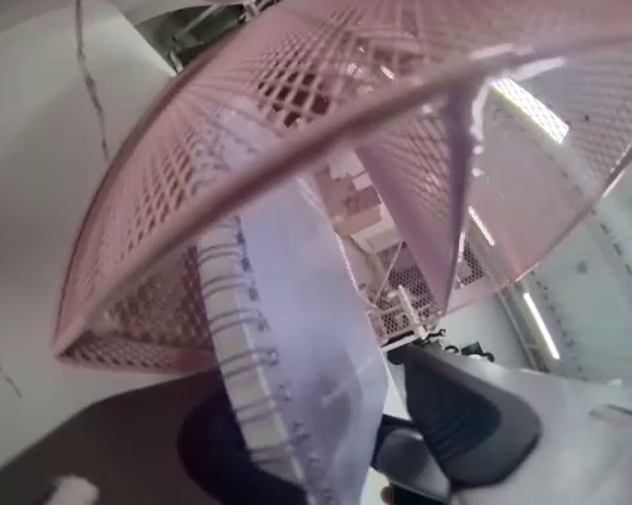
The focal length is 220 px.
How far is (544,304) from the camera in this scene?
2.53 meters

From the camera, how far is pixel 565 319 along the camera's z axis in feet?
6.87

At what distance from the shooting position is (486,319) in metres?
4.08

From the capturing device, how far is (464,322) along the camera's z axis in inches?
170.12

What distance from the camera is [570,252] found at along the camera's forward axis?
1681 mm

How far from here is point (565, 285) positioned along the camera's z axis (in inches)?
75.65

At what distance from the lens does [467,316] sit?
4318mm
